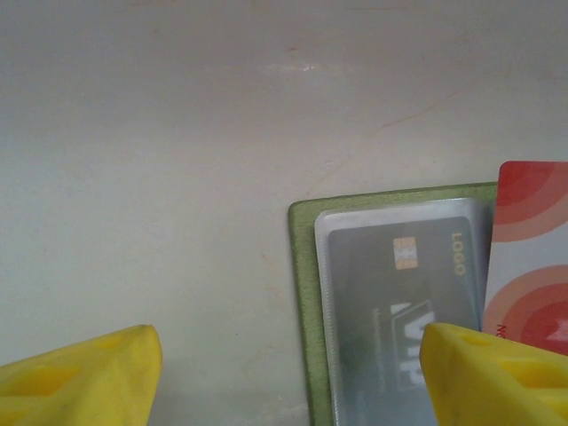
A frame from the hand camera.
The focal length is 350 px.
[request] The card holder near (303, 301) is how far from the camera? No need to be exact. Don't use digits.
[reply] Thirteen centimetres
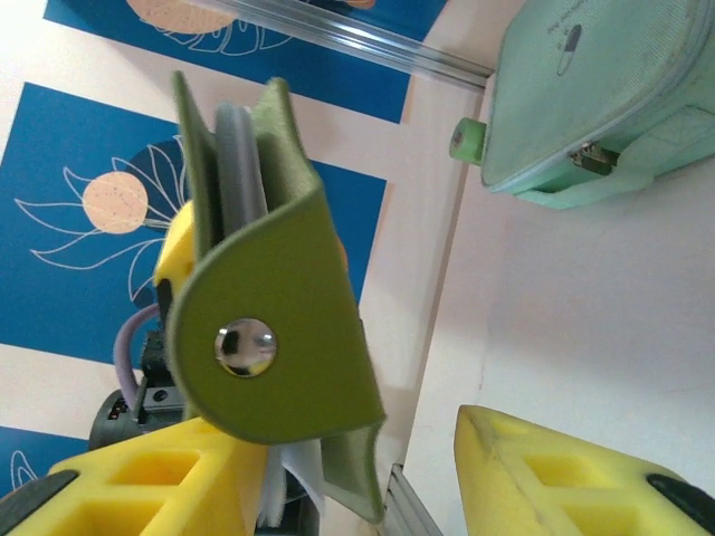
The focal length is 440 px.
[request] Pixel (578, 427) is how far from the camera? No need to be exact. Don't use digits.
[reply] Thirty-seven centimetres
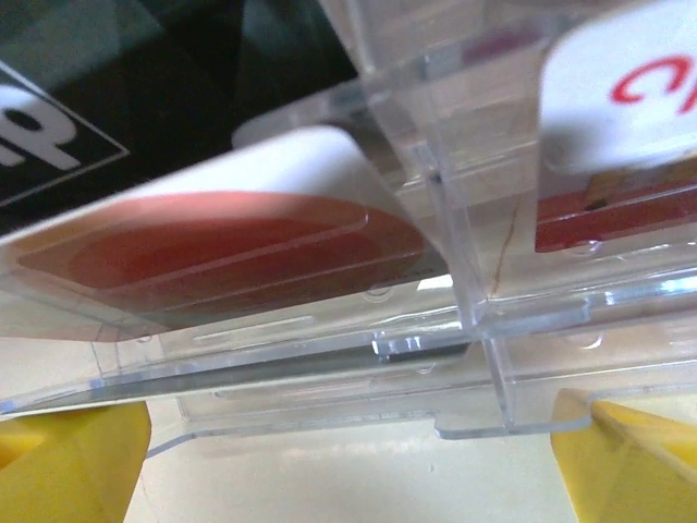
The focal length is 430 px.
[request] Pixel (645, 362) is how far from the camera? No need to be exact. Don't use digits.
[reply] Ten centimetres
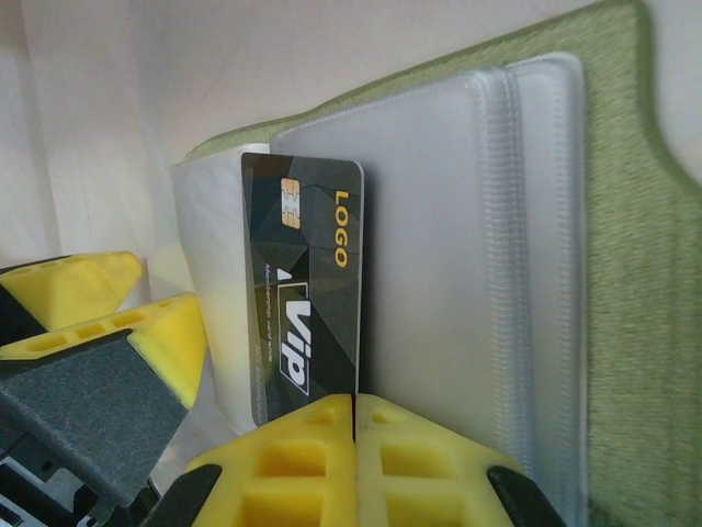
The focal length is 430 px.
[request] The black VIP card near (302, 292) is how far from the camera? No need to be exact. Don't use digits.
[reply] Ten centimetres
